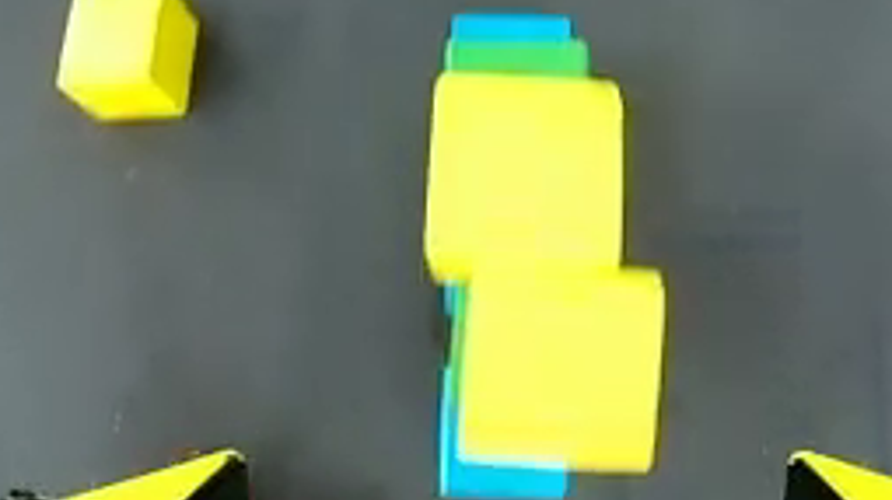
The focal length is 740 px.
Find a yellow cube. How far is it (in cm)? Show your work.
Position in the image: (557, 344)
Edge pixels: (459, 370), (659, 370)
Span in pixels = 659 - 459 = 200 px
True span ≈ 3.0 cm
Distance from the camera = focal length × true span / span in pixels = 740 × 3.0 / 200 = 11.1 cm
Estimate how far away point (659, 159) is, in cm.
20.9
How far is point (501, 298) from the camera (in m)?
0.110
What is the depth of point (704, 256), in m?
0.204
